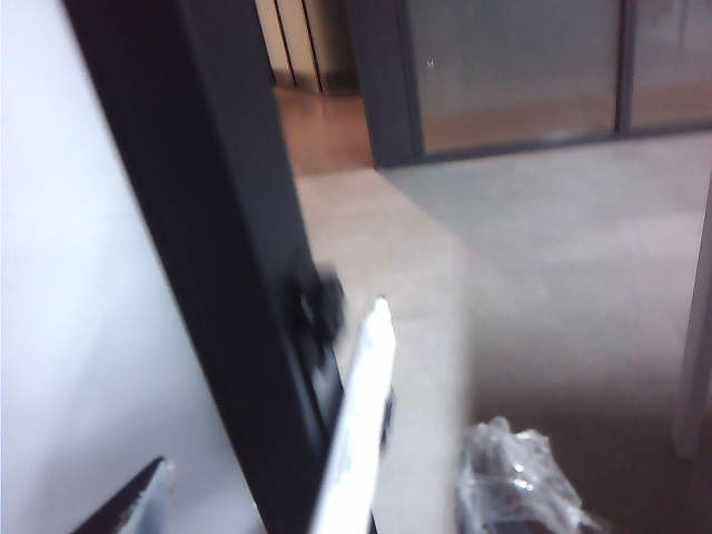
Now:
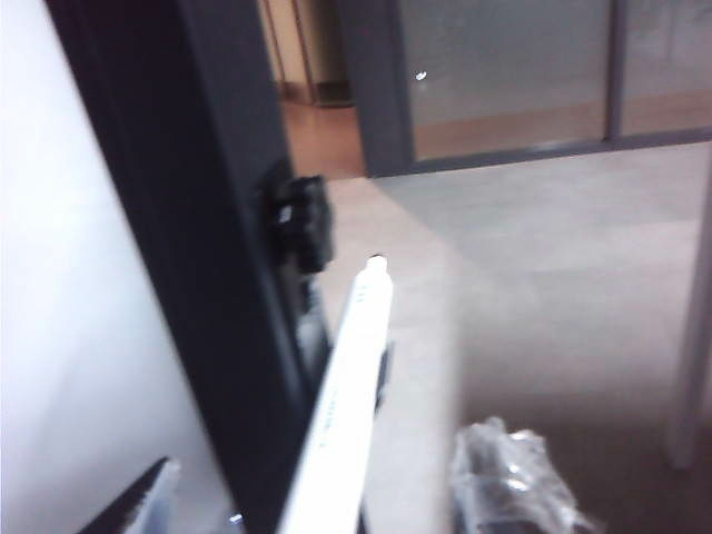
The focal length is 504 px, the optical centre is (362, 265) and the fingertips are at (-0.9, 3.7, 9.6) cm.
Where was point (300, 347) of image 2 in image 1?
[317, 397]
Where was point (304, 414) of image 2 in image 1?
[320, 456]
